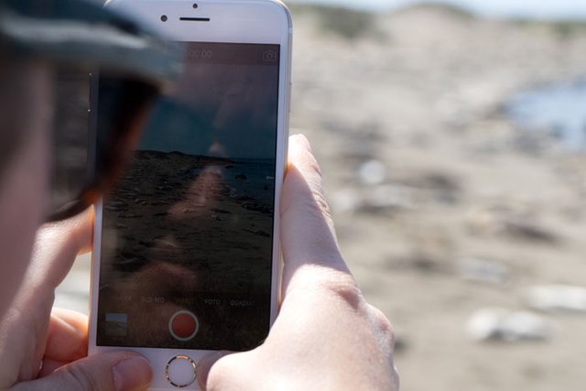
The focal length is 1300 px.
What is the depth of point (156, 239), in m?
0.437
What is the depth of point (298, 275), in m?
0.399
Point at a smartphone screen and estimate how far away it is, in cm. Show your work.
Pixel: (198, 210)
Edge pixels: (165, 347), (236, 45)
Size in the image = √((236 − 165)² + (347 − 45)²) = 310 px
True size ≈ 10.5 cm
Distance = focal length × true size ÷ size in the image = 1300 × 10.5 ÷ 310 = 44.0 cm
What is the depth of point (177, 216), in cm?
44.0
